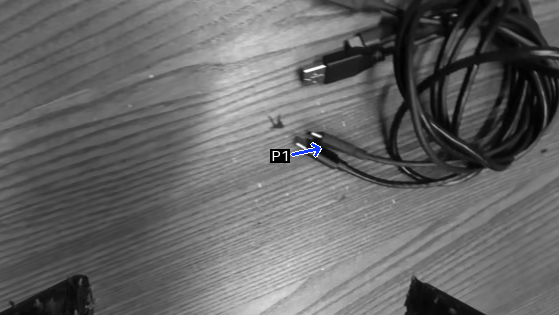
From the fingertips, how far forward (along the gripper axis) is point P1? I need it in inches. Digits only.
4.4
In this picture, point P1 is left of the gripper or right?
right
